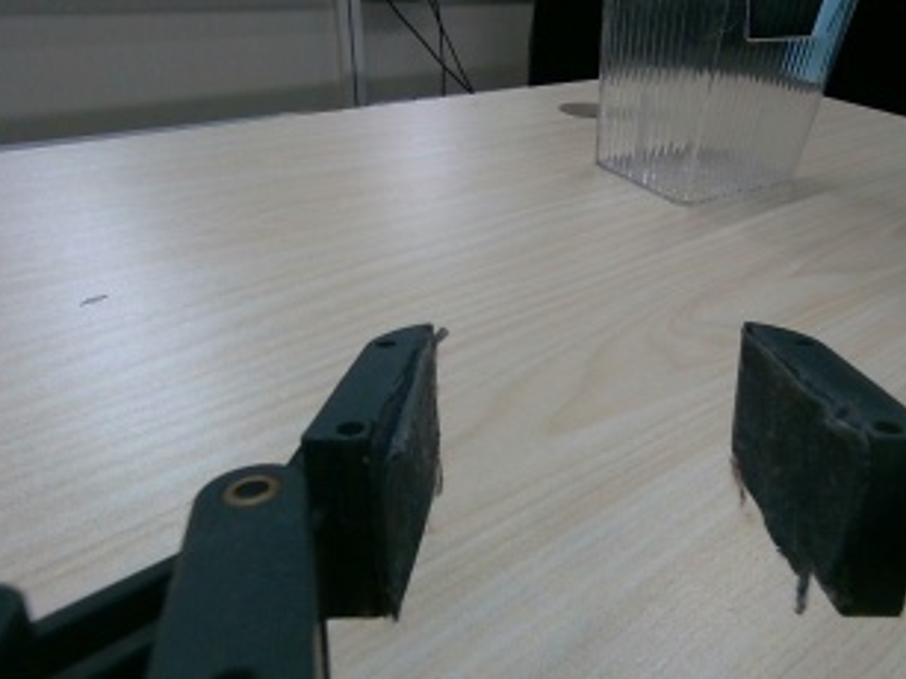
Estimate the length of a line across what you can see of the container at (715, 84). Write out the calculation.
Physical size: about 12.5 cm
Opposite edges: (600, 87), (824, 87)
Size in the image = 824 - 600 = 224 px
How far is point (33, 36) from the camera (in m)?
1.22
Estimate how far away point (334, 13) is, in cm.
152.1
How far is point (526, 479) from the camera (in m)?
0.18
